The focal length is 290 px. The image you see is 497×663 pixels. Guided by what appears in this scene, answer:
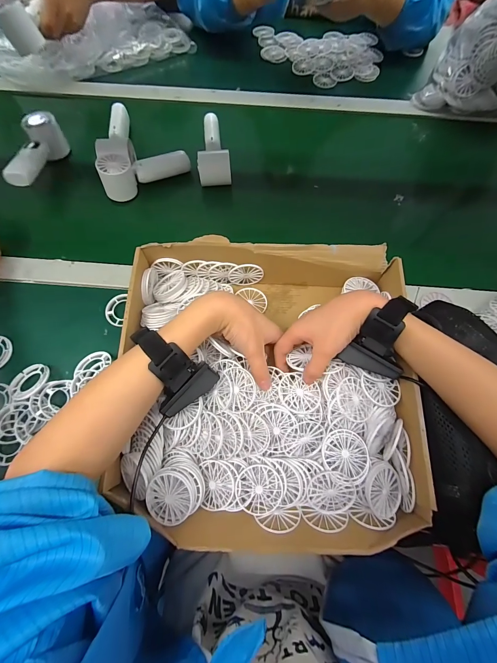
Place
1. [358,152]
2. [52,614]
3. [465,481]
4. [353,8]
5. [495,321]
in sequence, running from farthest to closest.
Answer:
[358,152]
[353,8]
[495,321]
[465,481]
[52,614]

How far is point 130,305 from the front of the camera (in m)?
0.35

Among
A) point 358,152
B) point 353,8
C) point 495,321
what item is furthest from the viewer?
point 358,152

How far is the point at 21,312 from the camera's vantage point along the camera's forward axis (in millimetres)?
444

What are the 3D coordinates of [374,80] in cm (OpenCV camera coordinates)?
(27.9, -55.4, 63.4)

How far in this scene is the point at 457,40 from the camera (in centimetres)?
54.4

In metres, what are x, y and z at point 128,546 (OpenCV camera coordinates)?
(-0.087, 0.155, 0.208)

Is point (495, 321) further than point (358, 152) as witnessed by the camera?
No

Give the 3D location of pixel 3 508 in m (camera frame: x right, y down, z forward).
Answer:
(-0.166, 0.120, 0.195)

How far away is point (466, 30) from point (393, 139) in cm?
20.1

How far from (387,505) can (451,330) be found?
0.23m

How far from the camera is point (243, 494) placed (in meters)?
0.31

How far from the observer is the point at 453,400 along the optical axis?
0.30 m

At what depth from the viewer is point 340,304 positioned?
0.30 metres

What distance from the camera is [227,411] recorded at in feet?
1.08

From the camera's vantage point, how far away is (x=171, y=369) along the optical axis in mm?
281

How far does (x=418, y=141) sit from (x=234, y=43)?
1.620 ft

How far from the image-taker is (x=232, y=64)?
668 mm

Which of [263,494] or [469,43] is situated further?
[469,43]

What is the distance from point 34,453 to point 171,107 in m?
0.85

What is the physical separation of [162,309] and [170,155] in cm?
31.6

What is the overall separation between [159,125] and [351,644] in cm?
101.1

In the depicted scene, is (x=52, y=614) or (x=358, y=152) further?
(x=358, y=152)
